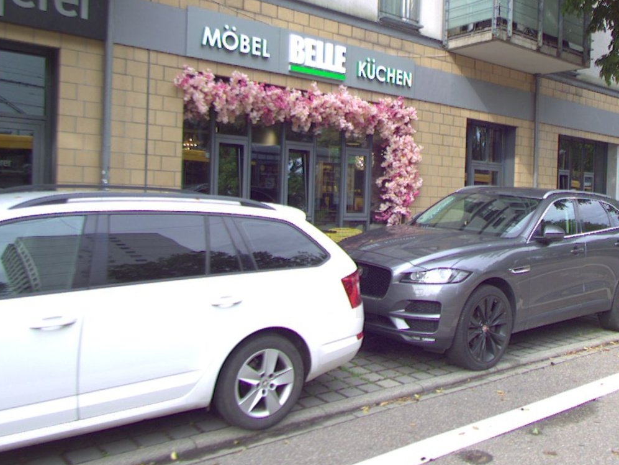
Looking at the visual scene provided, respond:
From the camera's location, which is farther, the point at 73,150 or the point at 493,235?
the point at 73,150

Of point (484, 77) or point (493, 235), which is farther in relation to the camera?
point (484, 77)

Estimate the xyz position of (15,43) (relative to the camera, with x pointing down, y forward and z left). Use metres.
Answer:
(-2.27, 8.00, 3.64)

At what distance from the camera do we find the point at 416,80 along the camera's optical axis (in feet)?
37.4

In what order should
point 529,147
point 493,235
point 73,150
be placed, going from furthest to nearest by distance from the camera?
1. point 529,147
2. point 73,150
3. point 493,235

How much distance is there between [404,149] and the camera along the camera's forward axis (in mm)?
11318

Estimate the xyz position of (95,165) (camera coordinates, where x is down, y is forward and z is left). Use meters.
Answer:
(-0.85, 8.29, 2.74)

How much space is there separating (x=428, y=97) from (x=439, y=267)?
6952 mm

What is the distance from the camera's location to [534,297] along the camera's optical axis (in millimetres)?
5886

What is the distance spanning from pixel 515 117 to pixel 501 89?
777mm

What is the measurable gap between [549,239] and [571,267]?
46cm

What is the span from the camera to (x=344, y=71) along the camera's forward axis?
1041 centimetres

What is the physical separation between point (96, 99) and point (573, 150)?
1388 cm

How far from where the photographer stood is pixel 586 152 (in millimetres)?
16986

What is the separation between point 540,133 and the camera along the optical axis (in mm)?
13845

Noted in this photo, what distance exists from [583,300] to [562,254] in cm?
75

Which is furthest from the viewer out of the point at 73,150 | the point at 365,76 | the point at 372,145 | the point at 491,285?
the point at 372,145

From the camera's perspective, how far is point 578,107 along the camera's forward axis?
1461 centimetres

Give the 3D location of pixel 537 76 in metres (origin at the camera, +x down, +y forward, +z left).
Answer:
(-3.40, 13.49, -5.21)

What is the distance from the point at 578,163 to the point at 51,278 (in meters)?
15.7

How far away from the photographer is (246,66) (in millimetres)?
9394

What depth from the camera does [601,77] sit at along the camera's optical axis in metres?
15.4

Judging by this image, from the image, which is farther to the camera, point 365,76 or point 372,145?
point 372,145
